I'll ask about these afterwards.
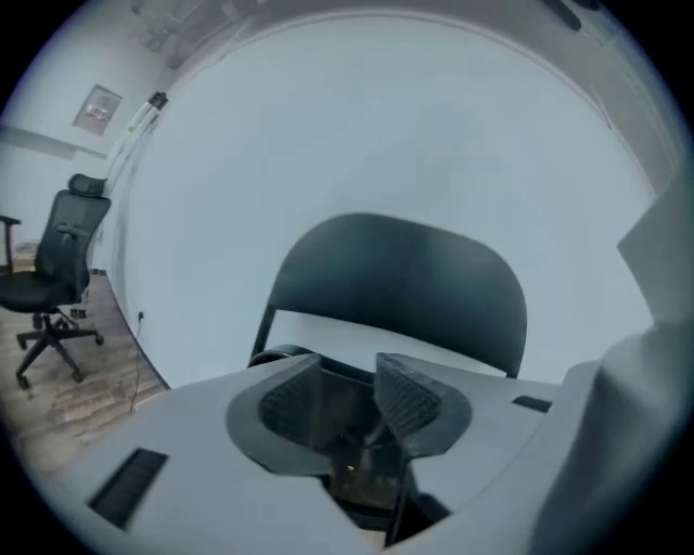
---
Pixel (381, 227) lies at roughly 0.199 meters from the camera.
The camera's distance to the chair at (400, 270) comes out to 0.191 meters.
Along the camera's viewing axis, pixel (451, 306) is 0.182 meters out.
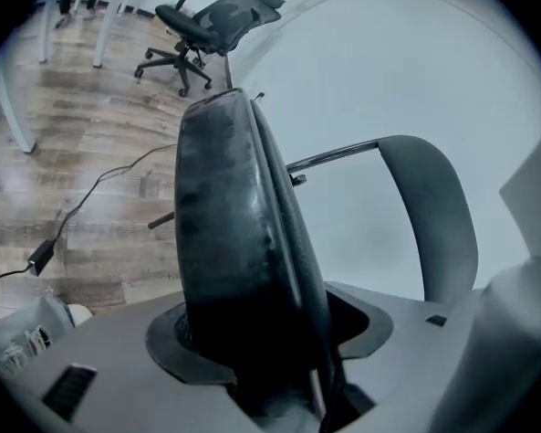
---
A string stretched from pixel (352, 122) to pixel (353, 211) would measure 0.376 meters.
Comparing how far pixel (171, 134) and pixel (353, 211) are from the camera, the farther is pixel (171, 134).
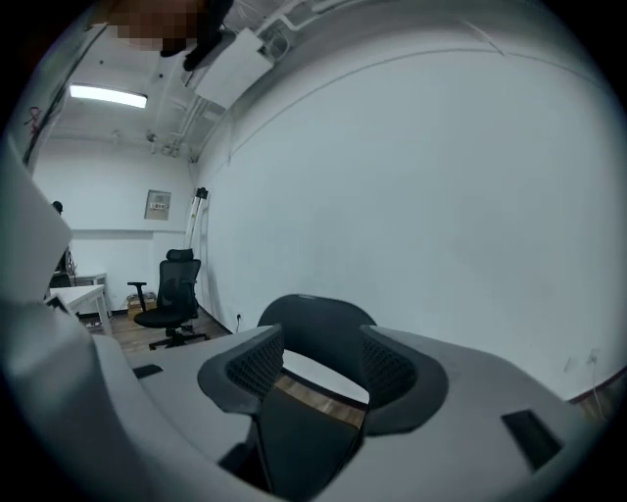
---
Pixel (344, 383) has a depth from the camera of 0.669 meters.
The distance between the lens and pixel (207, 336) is 1.256 meters.
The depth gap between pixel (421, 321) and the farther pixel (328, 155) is 0.225 meters.
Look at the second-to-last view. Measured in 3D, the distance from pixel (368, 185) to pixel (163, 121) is 1.072 meters.
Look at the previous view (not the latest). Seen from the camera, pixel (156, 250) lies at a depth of 0.443 meters.
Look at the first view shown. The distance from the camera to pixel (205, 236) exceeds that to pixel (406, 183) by 0.094 meters.
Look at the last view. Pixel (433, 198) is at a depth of 0.453 meters.
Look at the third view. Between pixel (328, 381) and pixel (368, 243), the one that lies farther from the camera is pixel (328, 381).
